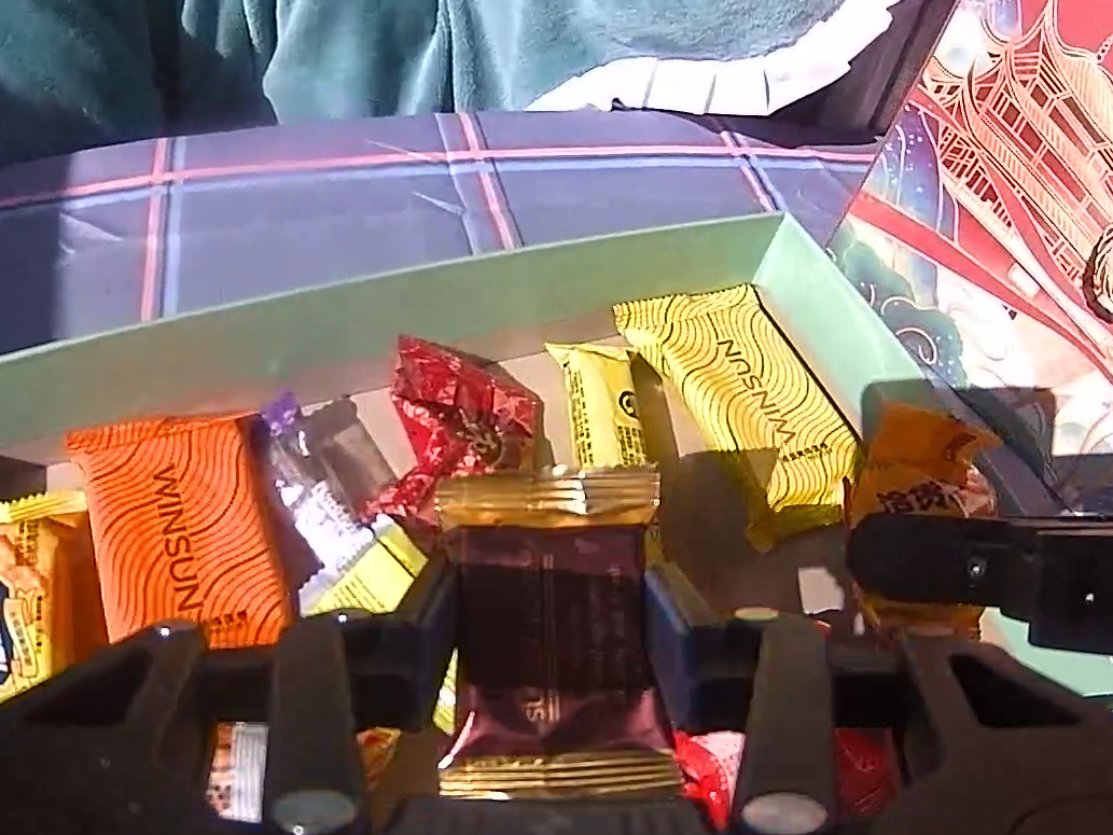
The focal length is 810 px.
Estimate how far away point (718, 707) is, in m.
0.097
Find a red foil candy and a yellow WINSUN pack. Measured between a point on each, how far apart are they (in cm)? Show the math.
Red foil candy: at (461, 416), depth ≈ 26.6 cm
Yellow WINSUN pack: at (753, 395), depth ≈ 30.0 cm
Gap across the image ≈ 10.7 cm
Depth gap = 30.0 - 26.6 = 3.4 cm
Distance = √(gap across the image² + depth gap²) = √(10.7² + 3.4²) = 11.2 cm
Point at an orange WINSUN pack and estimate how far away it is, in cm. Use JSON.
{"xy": [176, 524], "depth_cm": 22.6}
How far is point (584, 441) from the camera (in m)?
0.277
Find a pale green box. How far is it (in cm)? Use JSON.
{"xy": [280, 351], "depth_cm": 26.4}
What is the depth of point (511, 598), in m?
0.144
